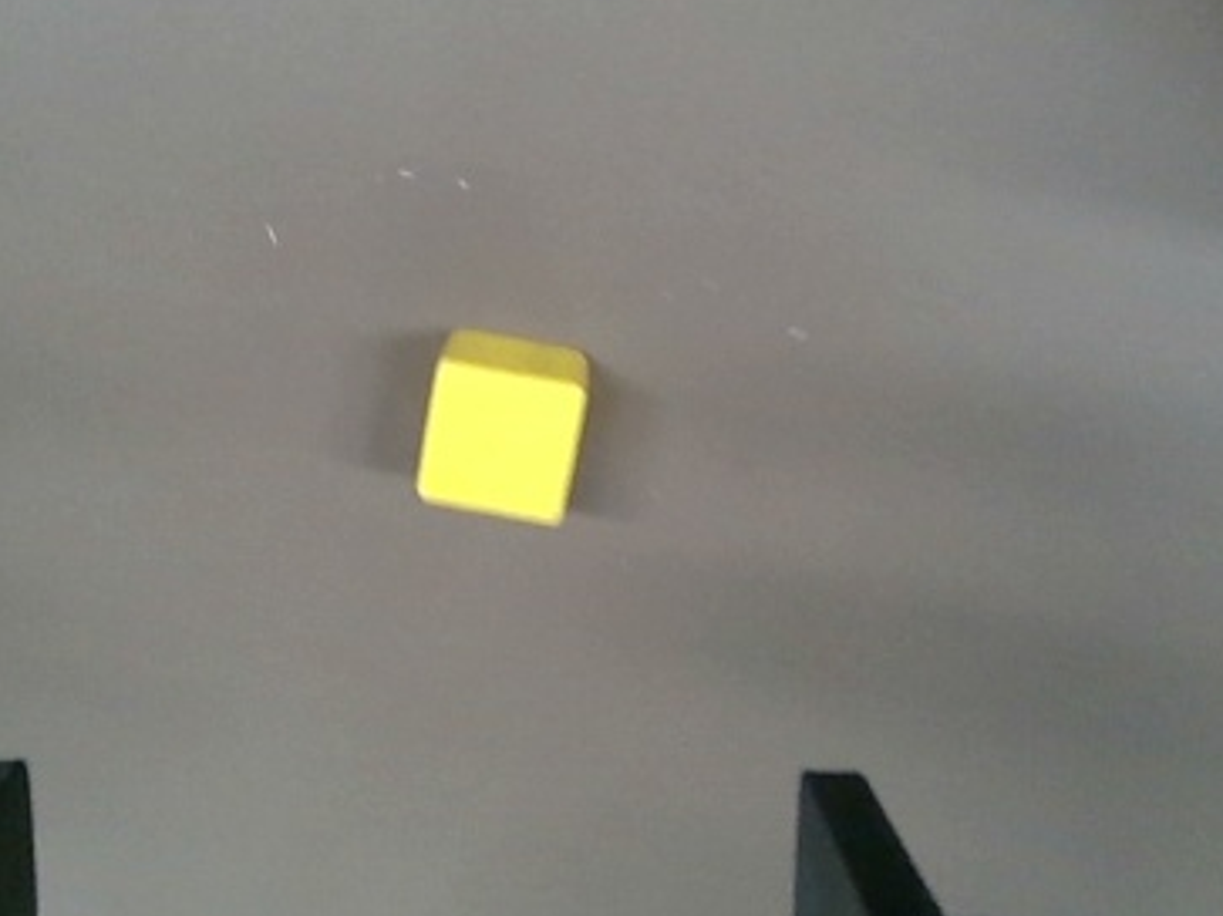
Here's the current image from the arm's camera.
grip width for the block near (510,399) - 5.1 cm.
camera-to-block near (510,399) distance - 43.6 cm.
